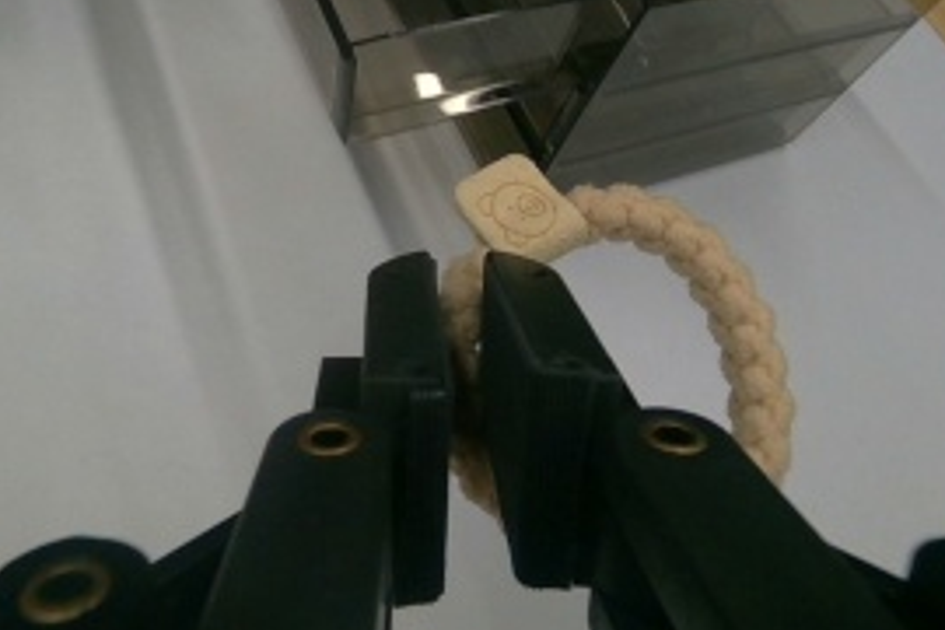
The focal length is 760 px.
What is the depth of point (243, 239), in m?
0.246
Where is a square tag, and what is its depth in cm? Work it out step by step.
Position in the image: (519, 211)
Endpoints: (481, 173), (557, 255)
Span in pixels = sqrt((557 - 481)^2 + (255 - 173)^2) = 112 px
Actual span: about 1.4 cm
Distance from the camera = focal length * actual span / span in pixels = 760 * 1.4 / 112 = 9.5 cm
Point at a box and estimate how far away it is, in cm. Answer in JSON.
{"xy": [565, 5], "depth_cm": 18.2}
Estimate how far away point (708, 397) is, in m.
0.250
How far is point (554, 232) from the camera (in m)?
0.092
